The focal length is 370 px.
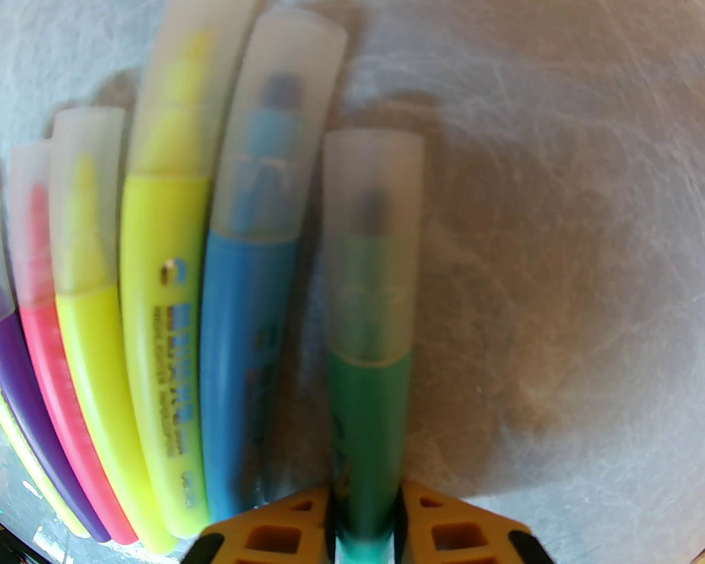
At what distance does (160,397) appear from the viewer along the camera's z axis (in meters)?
0.063

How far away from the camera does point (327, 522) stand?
0.244ft

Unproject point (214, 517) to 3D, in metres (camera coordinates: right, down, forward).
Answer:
(-0.036, 0.054, 0.077)

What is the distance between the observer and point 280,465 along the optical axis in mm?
85

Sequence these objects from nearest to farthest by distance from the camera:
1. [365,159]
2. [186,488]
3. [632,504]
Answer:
[365,159], [186,488], [632,504]

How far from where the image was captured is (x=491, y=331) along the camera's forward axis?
0.071 meters

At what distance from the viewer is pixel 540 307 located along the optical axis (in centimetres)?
6.9

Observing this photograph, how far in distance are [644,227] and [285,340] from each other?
0.083 m

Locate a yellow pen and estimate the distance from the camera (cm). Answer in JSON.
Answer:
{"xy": [161, 330], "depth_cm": 5.9}

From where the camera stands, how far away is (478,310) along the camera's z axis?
6.9 centimetres

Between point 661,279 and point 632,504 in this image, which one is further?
point 632,504

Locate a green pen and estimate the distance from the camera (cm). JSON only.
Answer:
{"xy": [369, 419], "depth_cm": 6.4}

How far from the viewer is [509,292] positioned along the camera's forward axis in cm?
6.8

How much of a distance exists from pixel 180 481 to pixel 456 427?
0.066m

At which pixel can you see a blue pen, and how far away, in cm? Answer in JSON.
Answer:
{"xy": [243, 358], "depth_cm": 6.0}

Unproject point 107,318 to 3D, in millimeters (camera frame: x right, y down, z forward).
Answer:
(-49, 3, 60)

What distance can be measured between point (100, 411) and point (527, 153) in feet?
0.336

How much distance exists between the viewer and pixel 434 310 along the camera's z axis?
2.72 inches

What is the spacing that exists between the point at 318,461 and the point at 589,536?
5.06 inches

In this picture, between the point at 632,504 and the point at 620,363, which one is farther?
the point at 632,504
